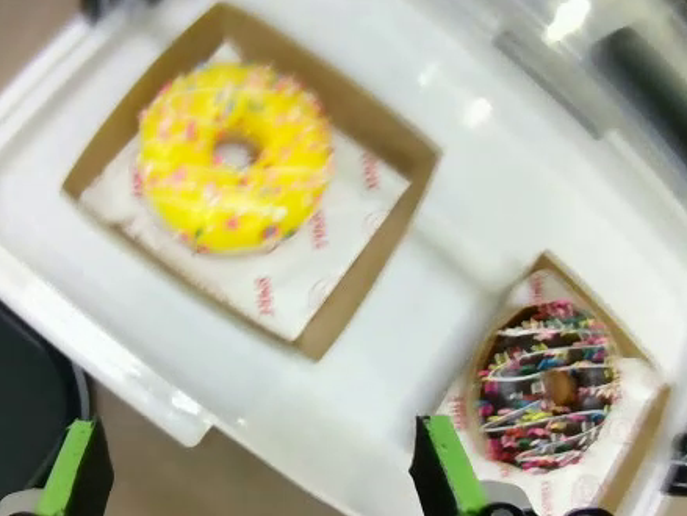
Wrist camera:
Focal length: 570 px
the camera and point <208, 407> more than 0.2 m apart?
yes

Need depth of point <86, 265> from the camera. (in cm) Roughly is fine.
Estimated at 25 cm.

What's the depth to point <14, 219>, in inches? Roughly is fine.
Roughly 9 in from the viewpoint.

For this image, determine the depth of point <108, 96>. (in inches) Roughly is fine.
The camera is 11 in from point <108, 96>.

